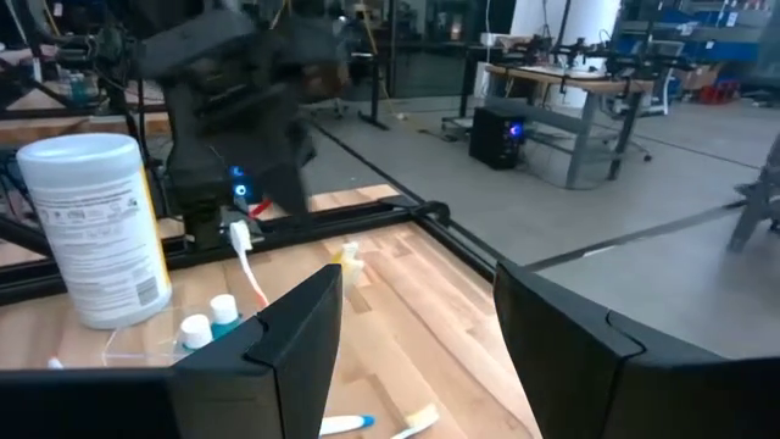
How long would a straight line from the white canister at (82,168) to the brush at (423,418) be? Use cm. Return JSON.
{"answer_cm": 42.1}
Tell me how long the white canister at (82,168) is, end to end. Use cm. Return JSON.
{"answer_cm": 22.3}
please estimate depth for the white canister at (82,168)
Use cm. Return JSON.
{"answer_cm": 39.4}
